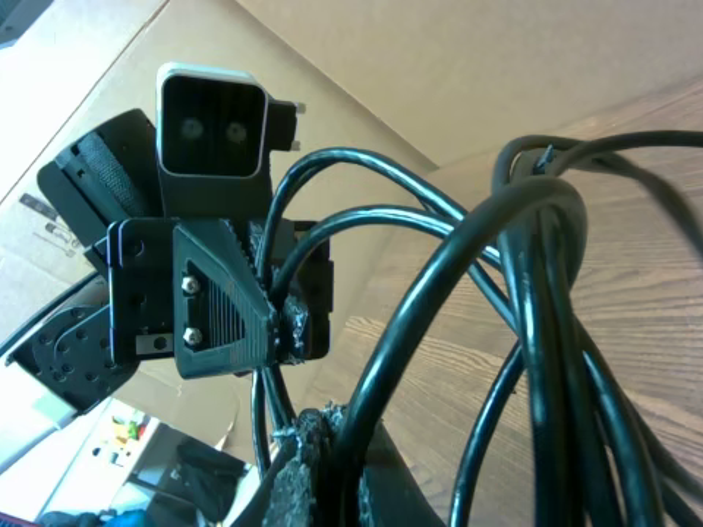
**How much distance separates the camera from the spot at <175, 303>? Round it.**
Close to 20 centimetres.

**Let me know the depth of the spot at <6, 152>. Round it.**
That's 79 centimetres.

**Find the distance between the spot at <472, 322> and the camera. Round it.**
Its depth is about 65 centimetres.

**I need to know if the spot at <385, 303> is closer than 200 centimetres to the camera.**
yes

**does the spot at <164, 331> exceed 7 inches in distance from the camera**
yes

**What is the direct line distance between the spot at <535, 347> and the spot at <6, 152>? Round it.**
About 96 centimetres apart.

